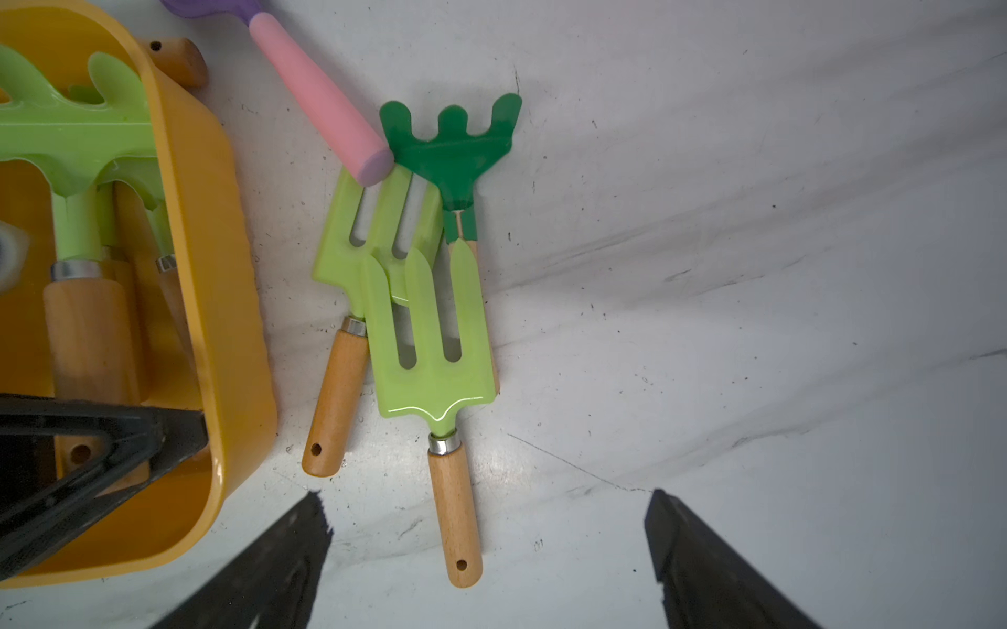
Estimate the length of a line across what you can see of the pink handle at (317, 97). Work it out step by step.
True span ~ 2.2 cm
Opposite edges: (303, 110), (334, 84)
Span in the image = sqrt((334 - 303)**2 + (110 - 84)**2) = 40 px
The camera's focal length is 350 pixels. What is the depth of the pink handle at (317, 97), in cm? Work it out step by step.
Depth = focal length * true span / span in the image = 350 * 2.2 / 40 = 19.3 cm
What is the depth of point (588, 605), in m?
0.232
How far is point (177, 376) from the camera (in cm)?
22.0
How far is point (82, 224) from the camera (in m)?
0.183
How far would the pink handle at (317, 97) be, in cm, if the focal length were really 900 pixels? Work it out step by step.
Depth = focal length * true span / span in the image = 900 * 2.2 / 40 = 49.5 cm
